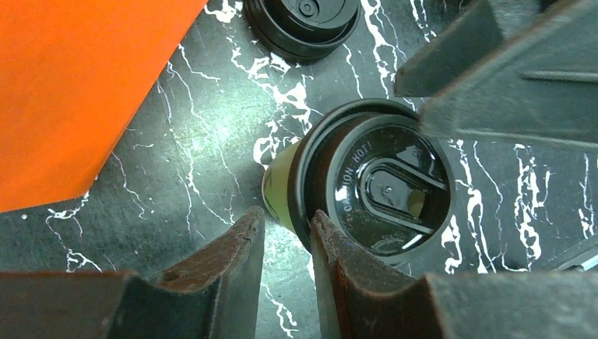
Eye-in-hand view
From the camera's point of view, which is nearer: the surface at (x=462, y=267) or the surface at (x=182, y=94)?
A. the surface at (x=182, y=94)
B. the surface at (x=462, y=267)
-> A
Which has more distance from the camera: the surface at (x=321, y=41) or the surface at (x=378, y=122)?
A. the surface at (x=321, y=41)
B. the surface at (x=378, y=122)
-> A
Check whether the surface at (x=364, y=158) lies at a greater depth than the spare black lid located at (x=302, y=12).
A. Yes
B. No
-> B
